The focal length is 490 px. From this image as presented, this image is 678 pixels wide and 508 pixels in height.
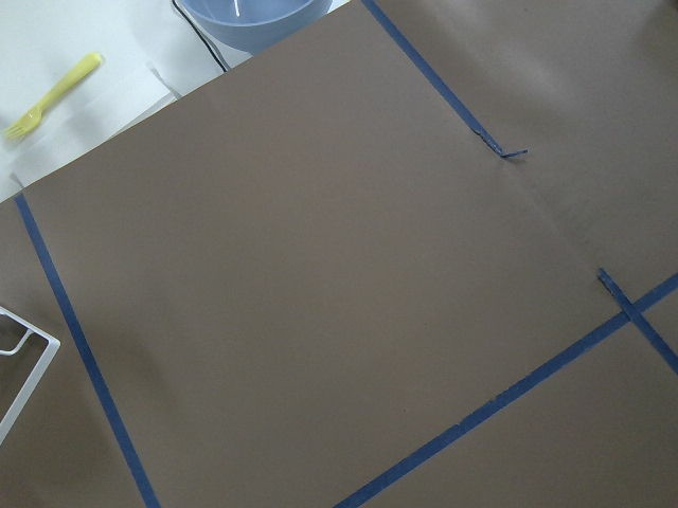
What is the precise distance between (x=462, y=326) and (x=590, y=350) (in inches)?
3.93

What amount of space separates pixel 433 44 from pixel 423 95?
59mm

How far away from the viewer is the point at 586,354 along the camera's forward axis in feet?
1.266

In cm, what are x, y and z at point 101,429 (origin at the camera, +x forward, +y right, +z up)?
(40.2, -19.5, -14.1)

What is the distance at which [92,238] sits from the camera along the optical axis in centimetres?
45.4

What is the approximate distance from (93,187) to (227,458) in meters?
0.280

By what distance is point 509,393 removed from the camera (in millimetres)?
383

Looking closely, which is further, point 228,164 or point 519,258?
point 228,164

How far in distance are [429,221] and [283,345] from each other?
164mm

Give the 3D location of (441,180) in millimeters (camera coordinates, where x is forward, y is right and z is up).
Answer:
(440, 91, 68)

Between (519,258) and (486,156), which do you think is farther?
(486,156)

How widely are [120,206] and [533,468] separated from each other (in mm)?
416

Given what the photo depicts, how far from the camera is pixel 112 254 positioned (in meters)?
0.447

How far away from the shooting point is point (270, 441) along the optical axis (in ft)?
1.272

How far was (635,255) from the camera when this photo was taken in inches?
15.95

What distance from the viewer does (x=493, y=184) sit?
435 millimetres

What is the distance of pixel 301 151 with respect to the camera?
0.461 meters

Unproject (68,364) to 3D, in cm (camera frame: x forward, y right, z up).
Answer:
(42.1, -23.2, -9.2)

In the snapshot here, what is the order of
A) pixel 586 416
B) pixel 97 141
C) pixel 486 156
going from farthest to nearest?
1. pixel 97 141
2. pixel 486 156
3. pixel 586 416

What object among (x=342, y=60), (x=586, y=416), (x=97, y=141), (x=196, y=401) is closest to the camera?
(x=586, y=416)

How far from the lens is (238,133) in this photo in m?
0.473

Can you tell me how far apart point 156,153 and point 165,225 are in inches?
3.01

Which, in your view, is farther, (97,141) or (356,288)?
(97,141)
